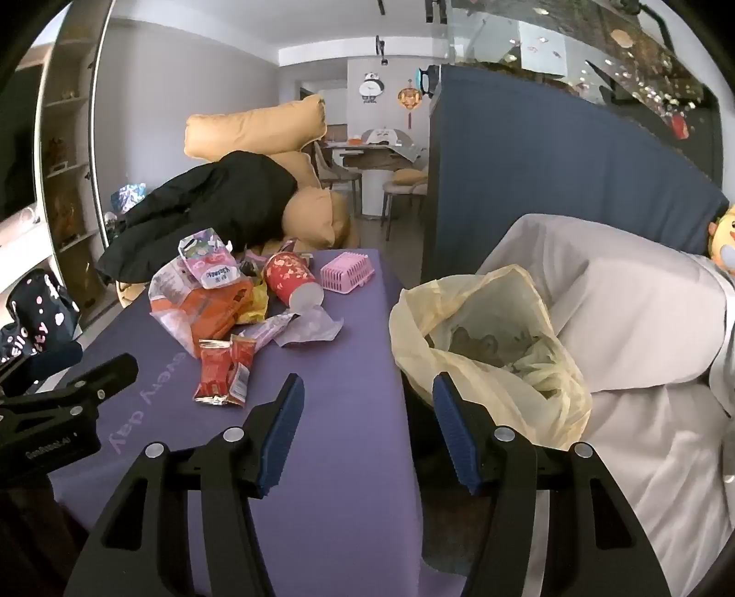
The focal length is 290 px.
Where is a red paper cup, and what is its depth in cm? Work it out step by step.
Location: (289, 278)
Endpoints: (276, 294), (310, 271)
Size in pixels = √((310 − 276)² + (294 − 271)²) = 41 px
Real size ≈ 5.5 cm
Distance from the camera = focal length × real size / size in pixels = 290 × 5.5 / 41 = 38.9 cm
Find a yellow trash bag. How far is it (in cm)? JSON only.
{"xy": [483, 330], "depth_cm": 39.7}
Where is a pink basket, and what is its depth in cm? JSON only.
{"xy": [348, 270], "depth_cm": 42.1}
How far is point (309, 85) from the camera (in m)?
3.916
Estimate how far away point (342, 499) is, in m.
0.169
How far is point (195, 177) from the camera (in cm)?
74.3
